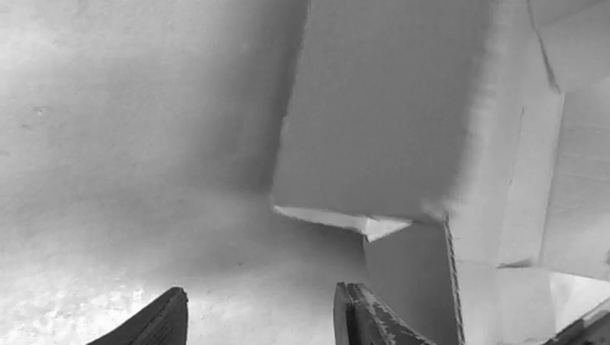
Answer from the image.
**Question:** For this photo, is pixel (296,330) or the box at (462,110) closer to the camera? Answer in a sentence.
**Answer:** The box at (462,110) is nearer.

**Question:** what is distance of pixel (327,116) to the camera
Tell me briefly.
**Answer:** Depth: 18.1 cm.

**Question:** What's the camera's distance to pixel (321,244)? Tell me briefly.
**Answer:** 28.2 cm, roughly.

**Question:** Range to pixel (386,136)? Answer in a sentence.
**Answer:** I'd say 17.0 cm.

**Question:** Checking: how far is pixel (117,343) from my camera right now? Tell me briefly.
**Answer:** Somewhere near 9.7 cm.

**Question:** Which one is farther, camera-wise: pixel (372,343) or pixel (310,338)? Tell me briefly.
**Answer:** Pixel (310,338), by depth.

